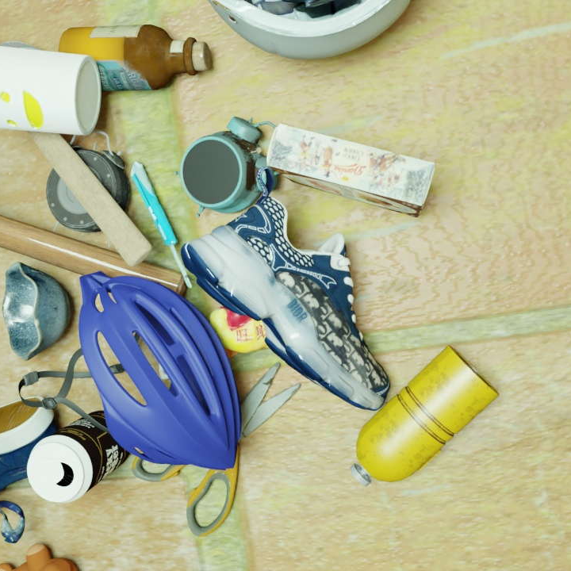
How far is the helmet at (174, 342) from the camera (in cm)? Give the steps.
Opposite edges: (126, 275), (191, 464)
Physical span parallel to the image plane ≈ 20.8 cm
Apparent span = √((191 − 126)² + (464 − 275)²) = 200 px
Focal length ≈ 730 px
Depth = focal length × physical span / apparent span = 730 × 20.8 / 200 = 75.9 cm
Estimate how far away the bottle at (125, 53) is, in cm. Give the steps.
Opposite edges: (58, 50), (208, 45)
Physical span parallel to the image plane ≈ 16.1 cm
Apparent span = √((208 − 58)² + (50 − 45)²) = 150 px
Depth = focal length × physical span / apparent span = 730 × 16.1 / 150 = 78.4 cm
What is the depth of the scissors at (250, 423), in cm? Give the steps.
Opposite edges: (160, 480), (278, 363)
Physical span parallel to the image plane ≈ 18.8 cm
Apparent span = √((278 − 160)² + (480 − 363)²) = 166 px
Depth = focal length × physical span / apparent span = 730 × 18.8 / 166 = 82.7 cm
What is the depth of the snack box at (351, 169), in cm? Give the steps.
Opposite edges: (268, 148), (428, 190)
Physical span parallel to the image plane ≈ 16.1 cm
Apparent span = √((428 − 268)² + (190 − 148)²) = 165 px
Depth = focal length × physical span / apparent span = 730 × 16.1 / 165 = 71.2 cm
